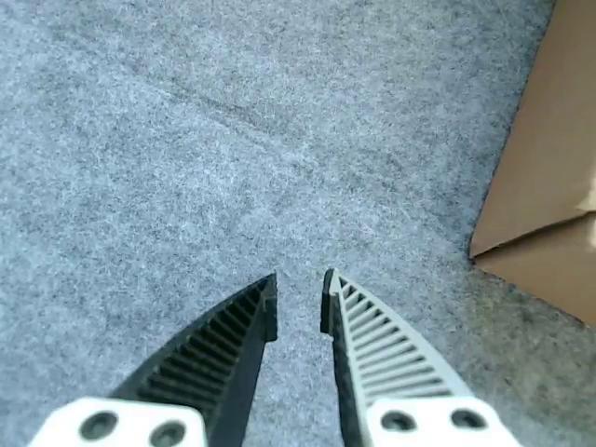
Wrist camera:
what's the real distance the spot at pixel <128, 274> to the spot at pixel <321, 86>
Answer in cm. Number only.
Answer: 10.7
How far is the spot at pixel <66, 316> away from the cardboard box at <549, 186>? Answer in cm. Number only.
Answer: 16.1
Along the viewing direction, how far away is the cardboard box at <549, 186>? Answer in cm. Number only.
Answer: 12.3
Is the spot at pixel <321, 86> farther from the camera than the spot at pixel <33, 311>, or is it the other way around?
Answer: spot at pixel <321, 86>
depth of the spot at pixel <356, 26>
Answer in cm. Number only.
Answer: 18.7
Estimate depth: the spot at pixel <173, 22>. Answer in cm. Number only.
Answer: 18.0
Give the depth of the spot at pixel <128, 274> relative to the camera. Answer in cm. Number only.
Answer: 15.0
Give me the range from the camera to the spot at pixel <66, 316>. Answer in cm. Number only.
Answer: 14.5
